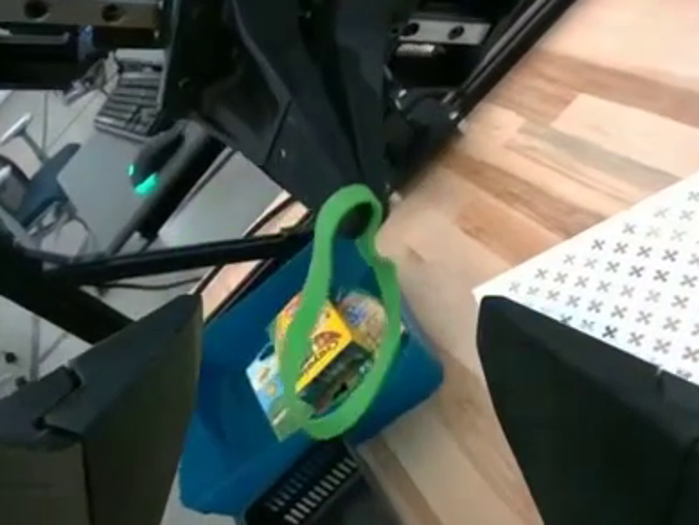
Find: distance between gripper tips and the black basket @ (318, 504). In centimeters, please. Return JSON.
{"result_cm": 42.7}

